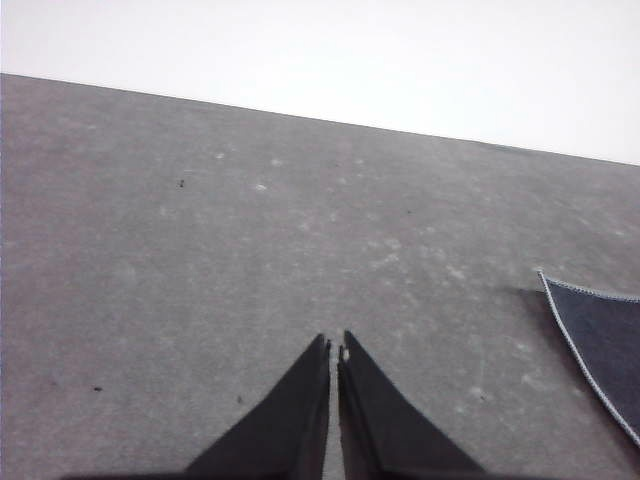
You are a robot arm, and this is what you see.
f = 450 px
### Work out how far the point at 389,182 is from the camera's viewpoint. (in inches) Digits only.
22.1

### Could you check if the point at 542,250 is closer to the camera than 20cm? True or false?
false

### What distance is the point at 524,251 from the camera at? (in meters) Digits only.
0.468

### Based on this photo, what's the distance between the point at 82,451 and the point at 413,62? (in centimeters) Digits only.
66.4

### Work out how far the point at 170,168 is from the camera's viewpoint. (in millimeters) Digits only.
477

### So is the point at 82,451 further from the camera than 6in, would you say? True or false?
true

